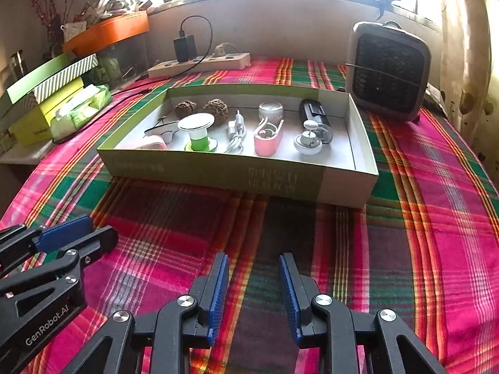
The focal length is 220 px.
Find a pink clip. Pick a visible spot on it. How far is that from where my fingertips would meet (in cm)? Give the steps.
Where the fingertips would meet: pixel (253, 265), depth: about 12.9 cm
Pink clip: pixel (267, 136), depth: about 19.8 cm
Ahead = object depth - fingertip depth = 19.8 - 12.9 = 6.9 cm
Right of the fingertips: about 1.4 cm
Down from the fingertips: about -10.1 cm
Distance = sqrt(ahead^2 + right^2 + down^2) = sqrt(6.9^2 + 1.4^2 + (-10.1)^2) = 12.3 cm
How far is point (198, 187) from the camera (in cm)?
17.3
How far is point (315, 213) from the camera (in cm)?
15.2
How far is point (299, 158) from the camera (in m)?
0.187
